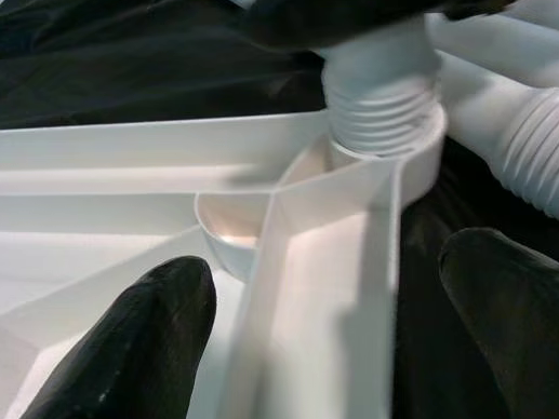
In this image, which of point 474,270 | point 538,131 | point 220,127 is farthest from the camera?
point 220,127

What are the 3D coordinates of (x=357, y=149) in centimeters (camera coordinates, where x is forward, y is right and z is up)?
(18.3, 3.3, 2.5)

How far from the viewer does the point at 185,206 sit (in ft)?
0.68

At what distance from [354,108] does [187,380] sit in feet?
0.42

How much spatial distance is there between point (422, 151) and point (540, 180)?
44 millimetres

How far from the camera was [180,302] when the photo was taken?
82mm

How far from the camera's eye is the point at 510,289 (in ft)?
0.25

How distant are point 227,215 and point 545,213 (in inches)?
5.16

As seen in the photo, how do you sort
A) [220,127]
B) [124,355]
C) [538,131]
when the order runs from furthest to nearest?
[220,127] → [538,131] → [124,355]

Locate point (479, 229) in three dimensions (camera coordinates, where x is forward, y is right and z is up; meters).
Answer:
(0.092, 0.043, -0.004)

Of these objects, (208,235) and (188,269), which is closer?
(188,269)

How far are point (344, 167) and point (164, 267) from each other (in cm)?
10.8

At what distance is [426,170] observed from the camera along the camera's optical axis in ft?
0.59

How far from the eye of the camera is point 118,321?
0.228 feet

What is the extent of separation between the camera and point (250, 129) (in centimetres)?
21.9

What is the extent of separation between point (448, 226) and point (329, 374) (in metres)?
0.08

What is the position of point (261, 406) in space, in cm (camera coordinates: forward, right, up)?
(14.2, -0.6, -6.5)

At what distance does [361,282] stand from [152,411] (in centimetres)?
10.9

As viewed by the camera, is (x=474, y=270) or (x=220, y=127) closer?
(x=474, y=270)

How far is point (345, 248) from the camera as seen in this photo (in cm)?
17.4

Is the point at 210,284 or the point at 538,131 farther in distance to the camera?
the point at 538,131

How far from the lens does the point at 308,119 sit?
204mm

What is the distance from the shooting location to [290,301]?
167 millimetres
